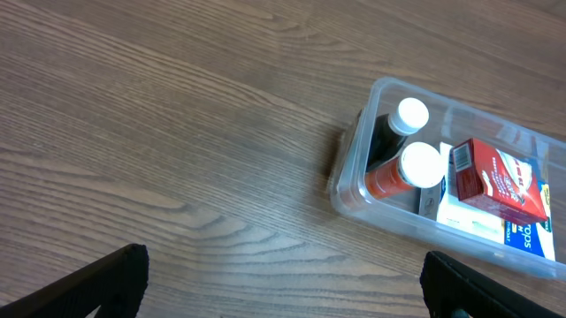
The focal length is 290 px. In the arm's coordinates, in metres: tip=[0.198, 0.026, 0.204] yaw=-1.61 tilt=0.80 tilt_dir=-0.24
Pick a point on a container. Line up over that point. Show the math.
Container: pixel (458, 123)
Where the gripper would land: (238, 258)
Gap right in the picture: about 0.219 m
Gap up in the picture: about 0.139 m
Picture right, in the arm's axes = (cos(yaw), sin(yaw)) = (cos(-1.61), sin(-1.61)) = (-0.039, -0.999)
Picture up, in the arm's axes = (-sin(yaw), cos(yaw)) = (0.999, -0.039)
Move = gap right * picture right + gap up * picture up = 0.219 * (-0.039, -0.999) + 0.139 * (0.999, -0.039) = (0.130, -0.224) m
Goal = tip + move = (0.198, 0.026) + (0.130, -0.224) = (0.328, -0.198) m
Distance to move = sqrt(0.130^2 + (-0.224)^2) = 0.259 m
Lined up before the move (within 0.02 m)? 0.259 >= 0.02, so no
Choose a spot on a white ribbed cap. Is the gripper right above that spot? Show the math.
White ribbed cap: pixel (408, 119)
Where the gripper would land: (238, 258)
Gap right in the picture: about 0.131 m
Gap up in the picture: about 0.115 m
Picture right, in the arm's axes = (cos(yaw), sin(yaw)) = (cos(-1.61), sin(-1.61)) = (-0.039, -0.999)
Picture up, in the arm's axes = (-sin(yaw), cos(yaw)) = (0.999, -0.039)
Move = gap right * picture right + gap up * picture up = 0.131 * (-0.039, -0.999) + 0.115 * (0.999, -0.039) = (0.110, -0.135) m
Goal = tip + move = (0.198, 0.026) + (0.110, -0.135) = (0.308, -0.109) m
Distance to move = sqrt(0.110^2 + (-0.135)^2) = 0.174 m
Lined up (within 0.02 m)? 0.174 >= 0.02, so no
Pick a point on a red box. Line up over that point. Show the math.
Red box: pixel (496, 177)
Where the gripper would land: (238, 258)
Gap right in the picture: about 0.260 m
Gap up in the picture: about 0.082 m
Picture right, in the arm's axes = (cos(yaw), sin(yaw)) = (cos(-1.61), sin(-1.61)) = (-0.039, -0.999)
Picture up, in the arm's axes = (-sin(yaw), cos(yaw)) = (0.999, -0.039)
Move = gap right * picture right + gap up * picture up = 0.260 * (-0.039, -0.999) + 0.082 * (0.999, -0.039) = (0.072, -0.263) m
Goal = tip + move = (0.198, 0.026) + (0.072, -0.263) = (0.270, -0.237) m
Distance to move = sqrt(0.072^2 + (-0.263)^2) = 0.273 m
Lined up before the move (within 0.02 m)? 0.273 >= 0.02, so no
